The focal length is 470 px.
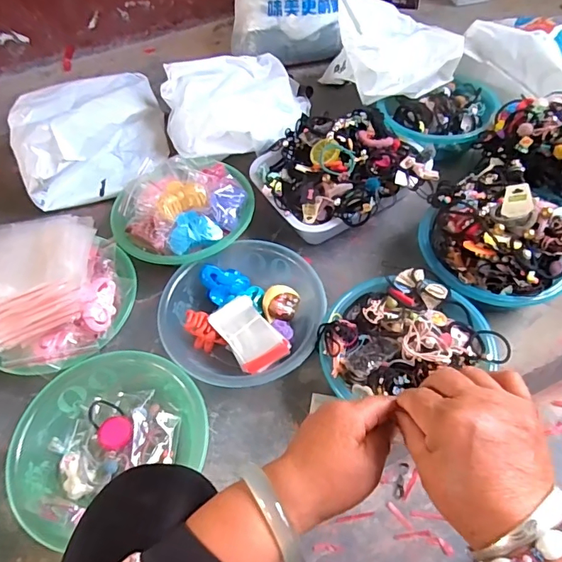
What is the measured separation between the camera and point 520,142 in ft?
2.490

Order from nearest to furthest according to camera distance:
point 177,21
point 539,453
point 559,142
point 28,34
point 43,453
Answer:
point 539,453, point 43,453, point 559,142, point 28,34, point 177,21

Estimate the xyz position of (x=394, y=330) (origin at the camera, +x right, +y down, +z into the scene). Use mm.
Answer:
(146, 64, 602)

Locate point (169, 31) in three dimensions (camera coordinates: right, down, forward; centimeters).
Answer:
(-31.1, -69.4, 129.6)

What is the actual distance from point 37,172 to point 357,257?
576 millimetres

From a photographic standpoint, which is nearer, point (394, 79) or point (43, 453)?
point (43, 453)

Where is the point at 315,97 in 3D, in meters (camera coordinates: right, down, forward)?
(0.083, -0.443, 1.124)

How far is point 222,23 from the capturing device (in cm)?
130.1

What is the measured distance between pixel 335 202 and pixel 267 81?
36.5 cm

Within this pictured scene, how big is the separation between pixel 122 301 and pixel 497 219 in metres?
0.562

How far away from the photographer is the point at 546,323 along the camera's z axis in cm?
71.6

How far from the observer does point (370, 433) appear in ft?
1.089

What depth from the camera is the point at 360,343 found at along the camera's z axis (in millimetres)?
617

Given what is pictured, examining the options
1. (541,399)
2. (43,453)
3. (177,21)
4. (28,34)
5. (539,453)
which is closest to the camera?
(539,453)

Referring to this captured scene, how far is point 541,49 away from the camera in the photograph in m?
0.888

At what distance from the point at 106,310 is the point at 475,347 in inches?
19.97

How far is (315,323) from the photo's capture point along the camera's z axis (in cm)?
66.6

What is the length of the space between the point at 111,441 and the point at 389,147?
2.058 ft

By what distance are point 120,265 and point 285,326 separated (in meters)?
0.279

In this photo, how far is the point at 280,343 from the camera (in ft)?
2.169

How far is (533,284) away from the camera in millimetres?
667

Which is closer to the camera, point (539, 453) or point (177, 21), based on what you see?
point (539, 453)
